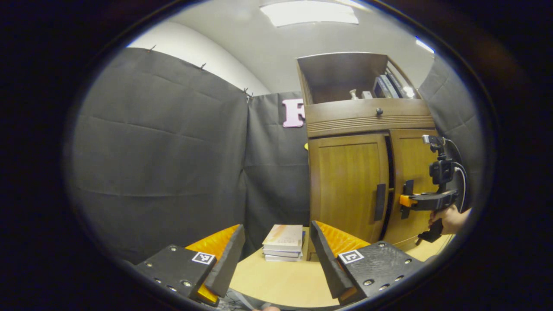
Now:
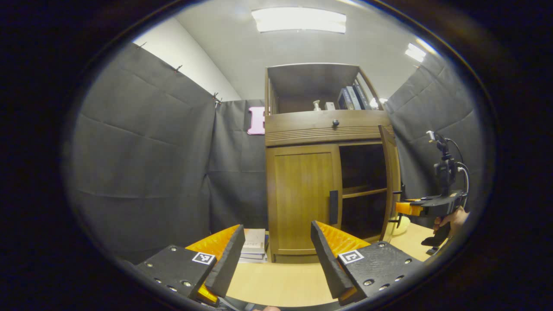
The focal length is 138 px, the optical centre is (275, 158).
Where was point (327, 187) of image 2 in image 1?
[374, 180]
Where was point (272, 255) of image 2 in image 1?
[308, 253]
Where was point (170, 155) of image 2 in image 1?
[204, 151]
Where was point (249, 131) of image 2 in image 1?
[285, 124]
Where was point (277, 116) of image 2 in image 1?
[316, 106]
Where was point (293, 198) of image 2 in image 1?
[338, 192]
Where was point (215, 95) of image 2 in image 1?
[245, 90]
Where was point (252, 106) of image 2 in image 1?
[285, 99]
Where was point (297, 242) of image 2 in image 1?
hidden
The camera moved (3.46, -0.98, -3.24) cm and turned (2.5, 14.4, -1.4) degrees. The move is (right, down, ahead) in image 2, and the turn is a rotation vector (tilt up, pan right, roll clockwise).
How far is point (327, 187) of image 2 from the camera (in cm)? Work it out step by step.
Match in image 1: (374, 180)
Lens distortion: too large to triangulate
Depth ≈ 47.7 cm
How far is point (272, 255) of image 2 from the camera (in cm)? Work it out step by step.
Match in image 1: (308, 253)
Lens distortion: too large to triangulate
Depth ≈ 44.6 cm
